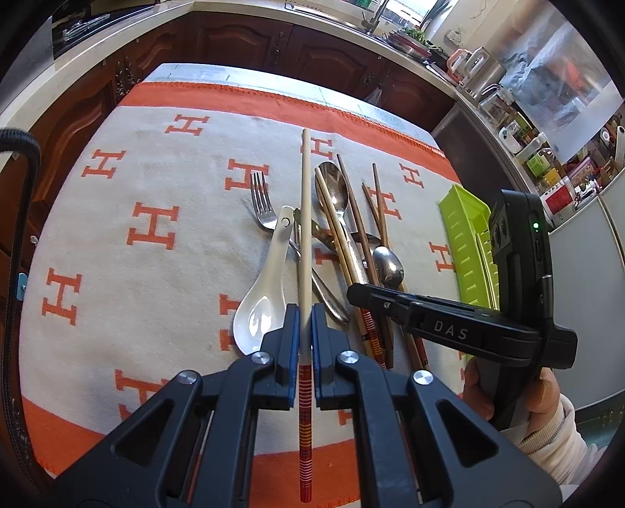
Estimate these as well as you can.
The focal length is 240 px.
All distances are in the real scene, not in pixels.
Q: How far is it from point (393, 416) over to point (210, 282)? No need to be exact.
A: About 166 mm.
Q: How far is it from point (363, 109) over to point (510, 242)? No need to be exact.
A: About 441 mm.
Q: How far is it from point (483, 388) over to point (300, 84)? No need to be exact.
A: About 534 mm.
Q: What's the range from the camera to point (393, 416)? No need to be exact.
A: About 51 mm.
Q: quick q: point (347, 236) under 340 mm from the cam?
A: Yes.
Q: Depth estimate for point (300, 84), please. No need to be exact.
A: About 406 mm.
